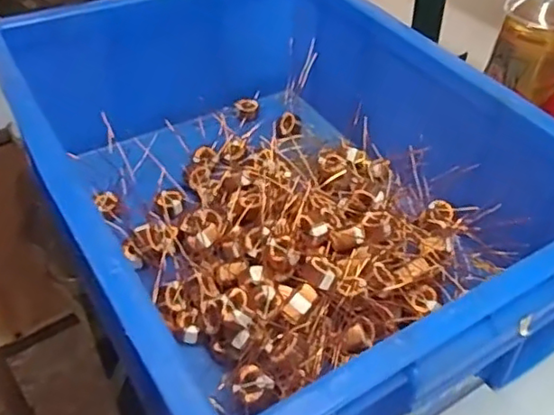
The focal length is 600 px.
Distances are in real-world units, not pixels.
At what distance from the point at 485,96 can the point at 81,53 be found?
335 millimetres

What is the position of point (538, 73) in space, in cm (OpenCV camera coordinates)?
(24.1, -12.4, 52.9)

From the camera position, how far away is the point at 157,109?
596mm

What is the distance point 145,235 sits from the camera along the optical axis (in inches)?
17.92

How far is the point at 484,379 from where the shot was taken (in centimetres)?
41.5

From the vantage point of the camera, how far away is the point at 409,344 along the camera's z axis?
271 millimetres

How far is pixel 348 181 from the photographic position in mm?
514

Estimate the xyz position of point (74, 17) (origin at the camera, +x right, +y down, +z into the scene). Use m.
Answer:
(-0.165, -0.157, 0.493)

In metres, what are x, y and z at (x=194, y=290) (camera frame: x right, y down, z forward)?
(-0.057, 0.057, 0.427)

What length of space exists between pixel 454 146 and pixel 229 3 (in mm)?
259

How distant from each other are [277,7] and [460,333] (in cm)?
41.6

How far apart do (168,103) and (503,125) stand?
1.080 feet

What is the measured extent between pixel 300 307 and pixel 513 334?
0.429ft

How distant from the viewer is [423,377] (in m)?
0.28

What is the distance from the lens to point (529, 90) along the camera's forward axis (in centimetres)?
54.0

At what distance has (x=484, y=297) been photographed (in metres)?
0.29

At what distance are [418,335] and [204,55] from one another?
16.08 inches

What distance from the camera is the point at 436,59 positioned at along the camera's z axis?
0.46 m
